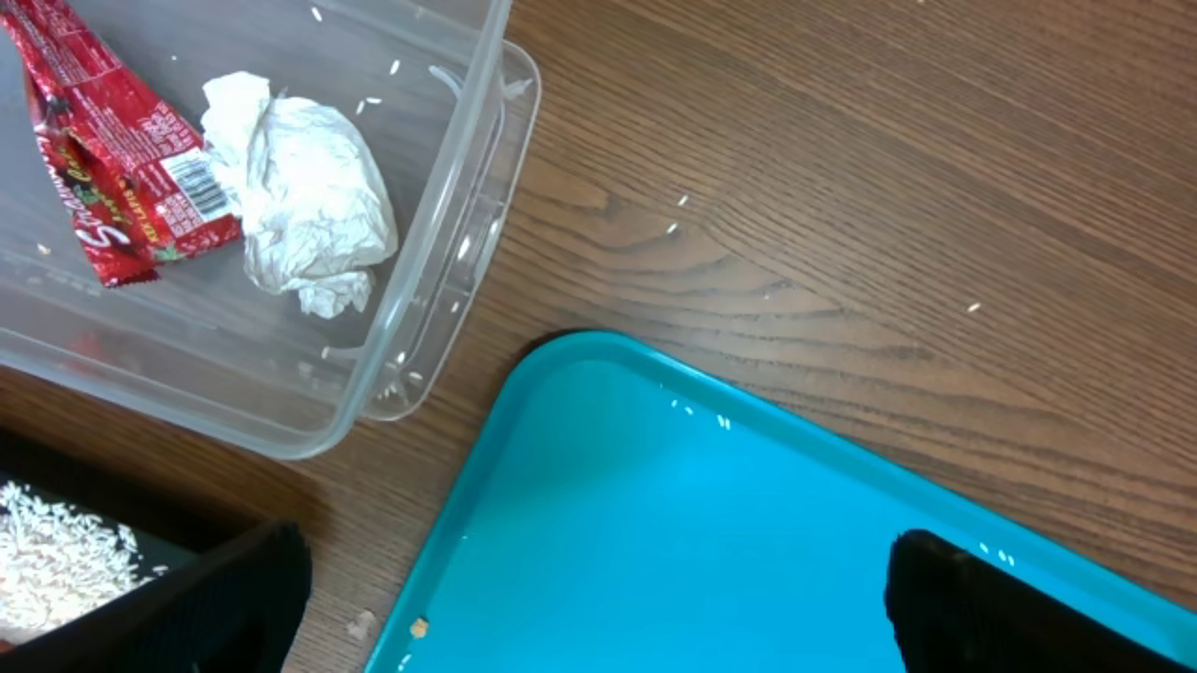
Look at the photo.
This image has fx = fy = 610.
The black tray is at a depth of 290 millimeters.
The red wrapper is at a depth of 231 millimeters.
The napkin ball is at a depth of 254 millimeters.
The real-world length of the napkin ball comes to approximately 102 millimeters.
